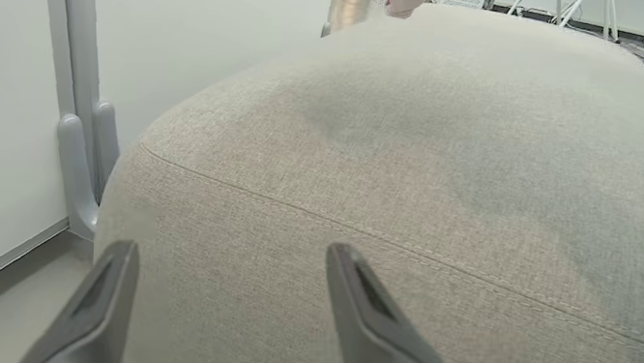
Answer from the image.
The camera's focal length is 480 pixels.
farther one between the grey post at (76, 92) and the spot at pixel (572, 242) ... the grey post at (76, 92)
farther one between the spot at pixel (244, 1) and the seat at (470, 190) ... the spot at pixel (244, 1)
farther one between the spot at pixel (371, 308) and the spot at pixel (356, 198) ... the spot at pixel (356, 198)
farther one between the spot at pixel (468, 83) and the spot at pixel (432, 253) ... the spot at pixel (468, 83)
